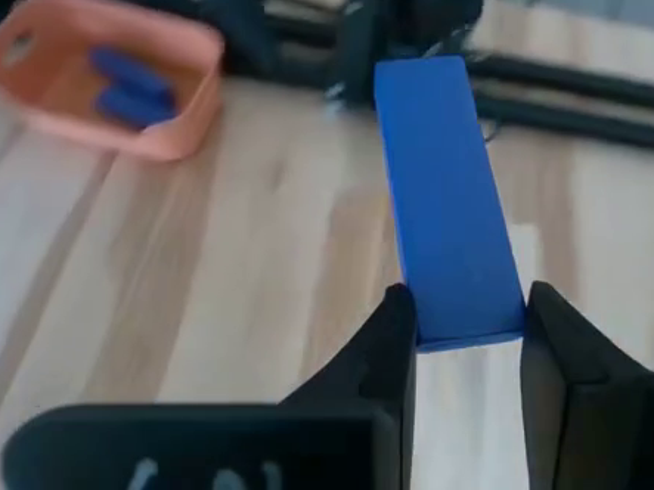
> For my lab report, what is the width of the dark blue oblong block @ 458,263? Report lengths in inches. Roughly is fine.
1 in
> Tell me the distance between the camera and the dark blue oblong block @ 458,263. Report lengths in inches. Roughly is fine.
4 in
